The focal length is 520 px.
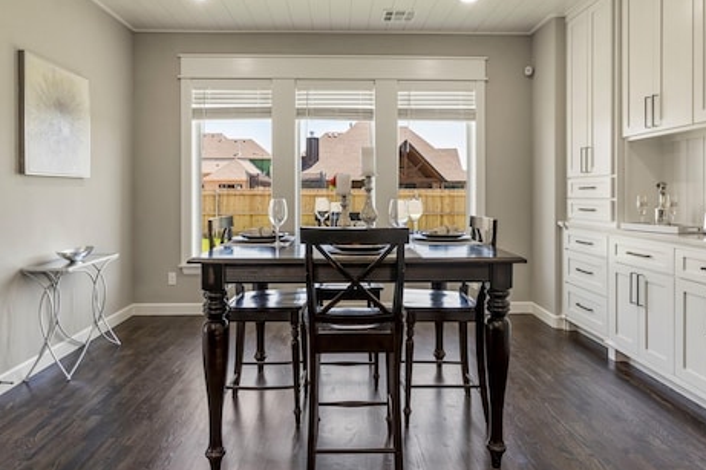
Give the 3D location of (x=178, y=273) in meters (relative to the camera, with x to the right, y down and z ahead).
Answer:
(-1.65, 0.35, 4.94)

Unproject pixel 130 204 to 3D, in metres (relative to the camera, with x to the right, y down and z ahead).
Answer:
(-2.08, -0.29, 4.84)

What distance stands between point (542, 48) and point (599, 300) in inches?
91.7

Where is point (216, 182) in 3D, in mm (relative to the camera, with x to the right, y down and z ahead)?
(-1321, -511, 4998)

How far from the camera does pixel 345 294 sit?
7.18ft

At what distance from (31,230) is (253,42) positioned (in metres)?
2.60

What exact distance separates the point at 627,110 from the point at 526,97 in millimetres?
1459

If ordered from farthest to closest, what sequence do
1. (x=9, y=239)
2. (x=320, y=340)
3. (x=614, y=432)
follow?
(x=9, y=239) > (x=614, y=432) > (x=320, y=340)

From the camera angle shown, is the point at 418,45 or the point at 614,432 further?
the point at 418,45

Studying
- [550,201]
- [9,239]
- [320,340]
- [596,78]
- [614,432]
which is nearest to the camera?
[320,340]

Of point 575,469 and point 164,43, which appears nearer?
point 575,469

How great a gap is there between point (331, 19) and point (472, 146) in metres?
1.79

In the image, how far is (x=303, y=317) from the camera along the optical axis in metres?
2.68

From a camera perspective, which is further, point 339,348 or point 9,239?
point 9,239

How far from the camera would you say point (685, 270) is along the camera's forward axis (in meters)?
2.85

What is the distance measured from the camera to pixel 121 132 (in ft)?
15.1

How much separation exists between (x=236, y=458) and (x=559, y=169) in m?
3.49

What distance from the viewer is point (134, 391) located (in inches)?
122

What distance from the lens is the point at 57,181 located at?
3570mm

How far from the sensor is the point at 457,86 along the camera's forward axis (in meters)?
4.88

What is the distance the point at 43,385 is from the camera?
126 inches

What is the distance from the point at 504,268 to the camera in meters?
2.25

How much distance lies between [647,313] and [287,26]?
12.1 feet
